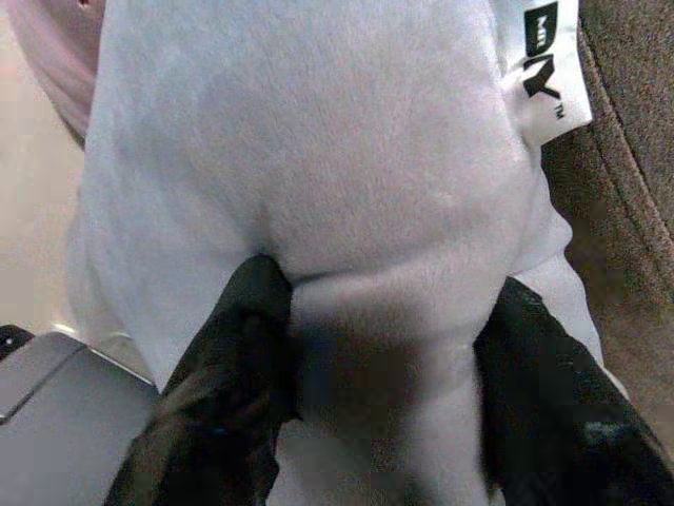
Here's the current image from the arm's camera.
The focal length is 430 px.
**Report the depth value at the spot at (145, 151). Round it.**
0.11 m

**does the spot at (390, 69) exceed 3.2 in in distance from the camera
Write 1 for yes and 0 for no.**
0

